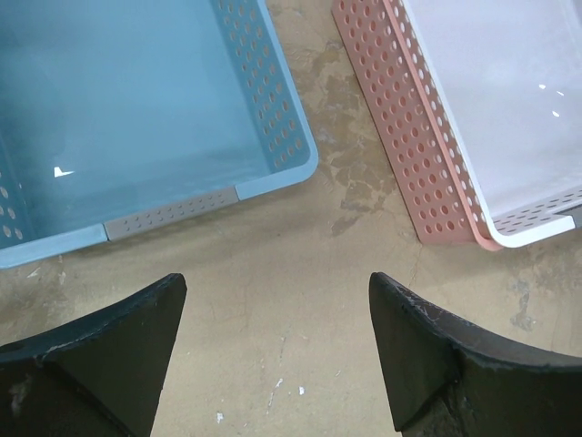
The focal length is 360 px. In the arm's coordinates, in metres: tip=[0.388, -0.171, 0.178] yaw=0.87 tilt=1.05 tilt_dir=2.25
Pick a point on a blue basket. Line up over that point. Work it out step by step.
Blue basket: at (148, 117)
Going straight down, the gripper lands at: (224, 285)
Error right in the image ≈ -0.069 m
Error up in the image ≈ 0.138 m
Image right, in the arm's axes = (cos(yaw), sin(yaw)) = (cos(0.87), sin(0.87)) = (0.645, 0.764)
Image up, in the arm's axes = (-sin(yaw), cos(yaw)) = (-0.764, 0.645)
Move = error right × image right + error up × image up = -0.069 × (0.645, 0.764) + 0.138 × (-0.764, 0.645) = (-0.150, 0.036) m
Target = tip + move = (0.388, -0.171) + (-0.150, 0.036) = (0.238, -0.135) m
Distance to move = √((-0.150)² + 0.036²) = 0.154 m
Lined up to begin with (within 0.02 m)? 0.154 ≥ 0.02, so no
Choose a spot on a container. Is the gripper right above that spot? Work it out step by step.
Container: at (471, 86)
Going straight down, the gripper lands at: (224, 285)
Error right in the image ≈ 0.244 m
Error up in the image ≈ 0.204 m
Image right, in the arm's axes = (cos(yaw), sin(yaw)) = (cos(0.87), sin(0.87)) = (0.645, 0.764)
Image up, in the arm's axes = (-sin(yaw), cos(yaw)) = (-0.764, 0.645)
Move = error right × image right + error up × image up = 0.244 × (0.645, 0.764) + 0.204 × (-0.764, 0.645) = (0.002, 0.318) m
Target = tip + move = (0.388, -0.171) + (0.002, 0.318) = (0.390, 0.147) m
Distance to move = √(0.002² + 0.318²) = 0.318 m
Lined up (within 0.02 m)? 0.318 ≥ 0.02, so no
